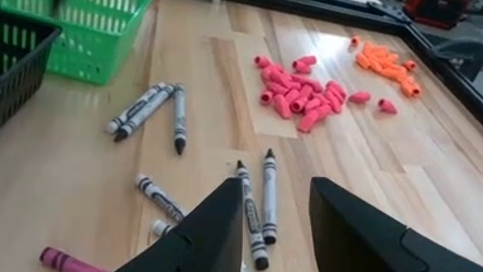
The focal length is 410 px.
Prompt: To reach the silvery crayon at x=130, y=111 from the image centre, should the gripper move towards or away from the image's left edge?
Response: towards

Prompt: Which way, left or right, should the view swing so the shot moves off the silvery crayon at x=130, y=111 and onto the grey crayon at x=262, y=249?
Response: right

